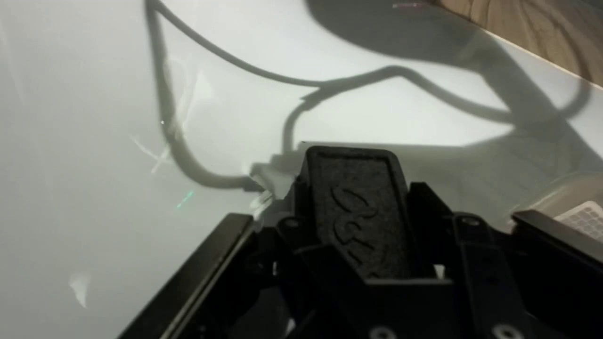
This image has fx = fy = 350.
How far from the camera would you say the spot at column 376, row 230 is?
0.148 metres

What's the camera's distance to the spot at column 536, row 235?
0.114 metres

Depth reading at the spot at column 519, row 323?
0.073 metres

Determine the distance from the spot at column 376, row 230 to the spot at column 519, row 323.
0.076 metres

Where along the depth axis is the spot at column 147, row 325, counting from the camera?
0.079 metres

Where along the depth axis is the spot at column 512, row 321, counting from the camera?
0.073 metres

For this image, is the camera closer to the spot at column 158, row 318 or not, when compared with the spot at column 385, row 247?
Yep

